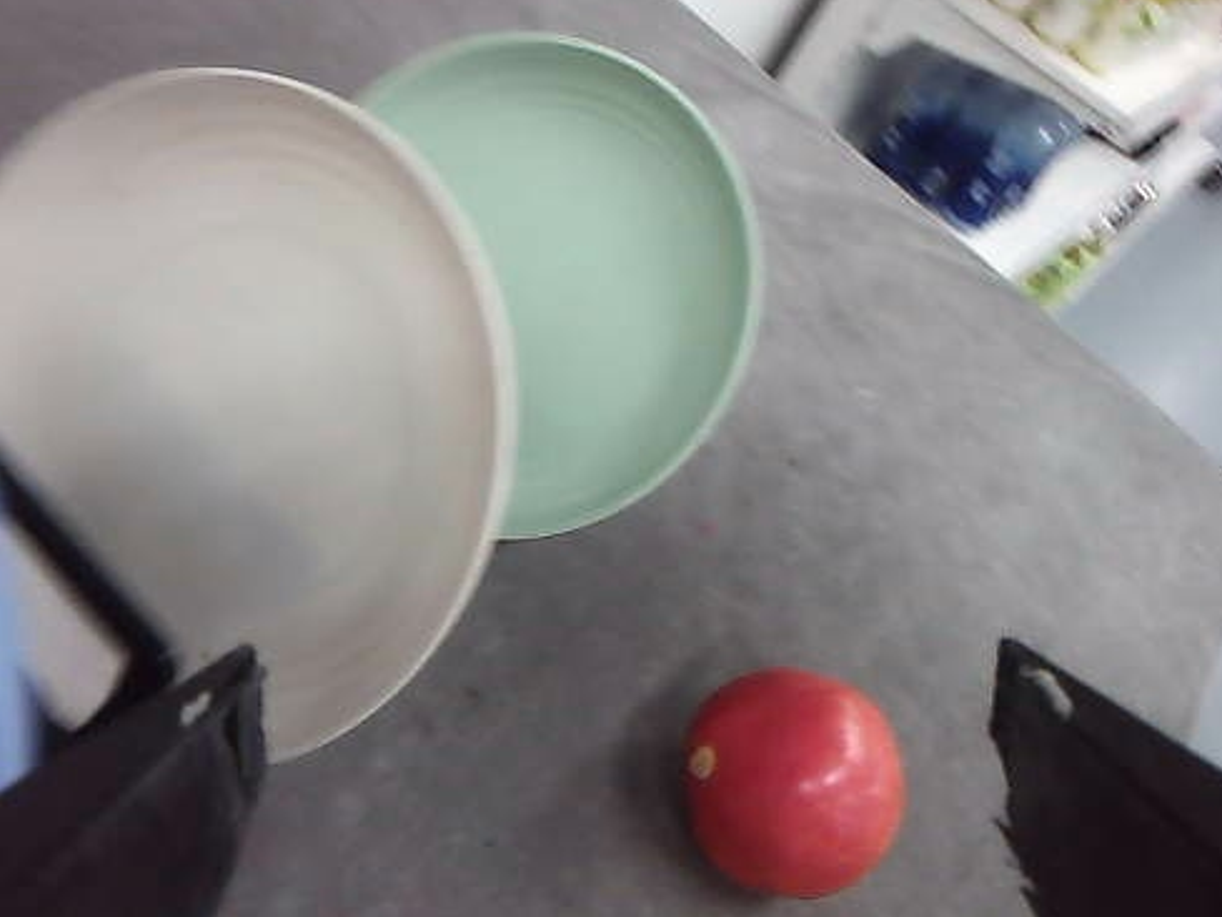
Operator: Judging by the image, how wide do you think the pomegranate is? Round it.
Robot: Edge to edge, the pomegranate spans 3 in.
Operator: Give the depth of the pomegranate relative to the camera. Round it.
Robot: Relative to the camera, the pomegranate sits at a depth of 16 in.
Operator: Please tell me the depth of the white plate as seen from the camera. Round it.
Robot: The range from the camera to the white plate is 14 in.
